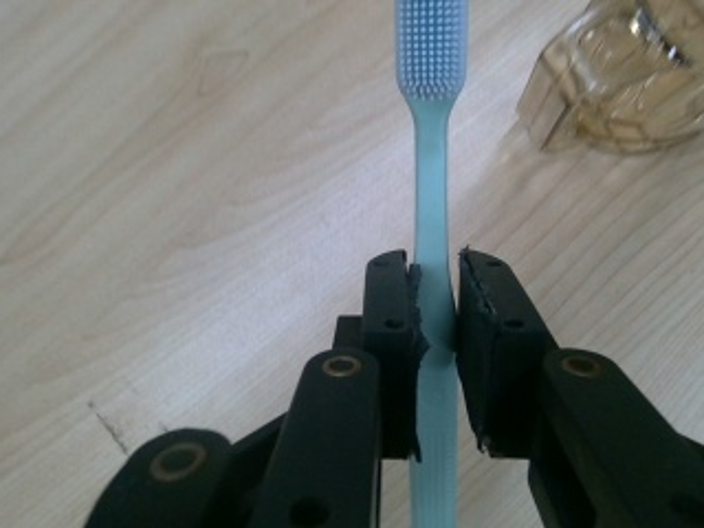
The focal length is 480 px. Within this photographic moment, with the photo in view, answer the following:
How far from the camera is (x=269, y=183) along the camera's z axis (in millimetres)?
232

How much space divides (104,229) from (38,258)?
3.5cm

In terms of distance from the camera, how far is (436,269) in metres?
0.094

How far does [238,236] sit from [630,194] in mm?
186

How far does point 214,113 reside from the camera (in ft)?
0.777

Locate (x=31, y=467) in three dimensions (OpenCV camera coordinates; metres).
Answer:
(-0.150, 0.096, 0.234)

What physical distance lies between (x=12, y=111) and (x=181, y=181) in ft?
0.309

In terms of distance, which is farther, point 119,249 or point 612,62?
point 119,249

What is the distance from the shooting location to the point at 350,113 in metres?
0.230

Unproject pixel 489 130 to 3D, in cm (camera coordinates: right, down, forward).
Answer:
(6.6, -6.3, 22.3)

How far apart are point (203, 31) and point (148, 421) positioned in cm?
19.0

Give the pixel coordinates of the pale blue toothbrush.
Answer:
(430, 166)

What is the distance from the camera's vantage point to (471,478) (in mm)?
213

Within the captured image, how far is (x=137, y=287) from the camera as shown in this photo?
0.235 meters

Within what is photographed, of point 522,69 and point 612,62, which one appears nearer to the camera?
point 612,62

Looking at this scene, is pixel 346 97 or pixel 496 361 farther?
pixel 346 97

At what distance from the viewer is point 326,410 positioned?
64 millimetres

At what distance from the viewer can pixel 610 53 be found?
0.437 ft
